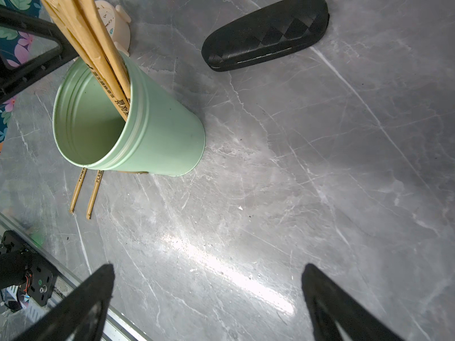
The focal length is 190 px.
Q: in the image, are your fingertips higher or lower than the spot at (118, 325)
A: higher
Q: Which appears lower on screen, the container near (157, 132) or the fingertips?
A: the fingertips
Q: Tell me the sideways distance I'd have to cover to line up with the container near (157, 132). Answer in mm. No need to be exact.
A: left by 45 mm
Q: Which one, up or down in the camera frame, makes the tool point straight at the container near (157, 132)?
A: up
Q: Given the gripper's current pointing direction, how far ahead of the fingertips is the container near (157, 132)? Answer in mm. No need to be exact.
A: 122 mm
